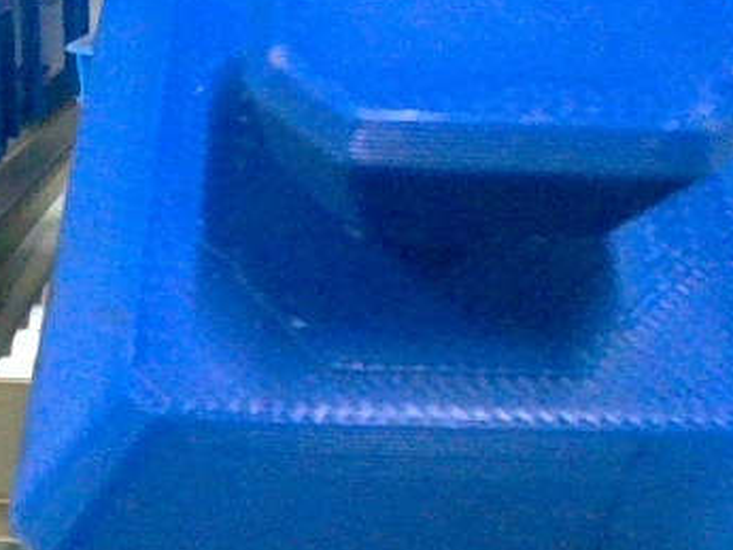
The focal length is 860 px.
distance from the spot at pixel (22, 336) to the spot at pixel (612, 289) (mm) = 463
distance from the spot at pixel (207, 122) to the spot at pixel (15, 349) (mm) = 450
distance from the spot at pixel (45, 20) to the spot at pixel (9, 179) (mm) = 356
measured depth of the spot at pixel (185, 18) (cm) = 7
